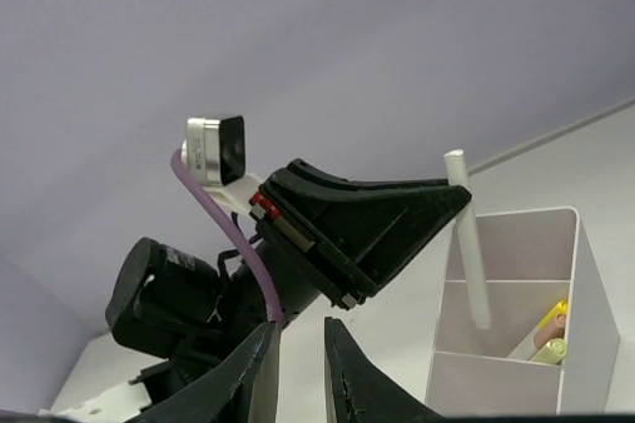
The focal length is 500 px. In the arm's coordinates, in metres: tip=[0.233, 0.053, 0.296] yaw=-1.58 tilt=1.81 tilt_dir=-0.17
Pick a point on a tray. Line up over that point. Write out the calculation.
Tray: pixel (497, 386)
Spot straight below the gripper: below the picture
Error right in the picture ≈ 0.020 m
Error up in the picture ≈ 0.128 m
Picture right, in the arm's axes = (cos(yaw), sin(yaw)) = (cos(-1.58), sin(-1.58)) = (-0.009, -1.000)
Picture up, in the arm's axes = (-sin(yaw), cos(yaw)) = (1.000, -0.009)
Move = error right * picture right + error up * picture up = 0.020 * (-0.009, -1.000) + 0.128 * (1.000, -0.009) = (0.128, -0.021) m
New position = tip + move = (0.233, 0.053) + (0.128, -0.021) = (0.361, 0.032) m
Length of the move = sqrt(0.128^2 + (-0.021)^2) = 0.130 m
Lined up before moving (within 0.02 m)? 0.130 >= 0.02, so no
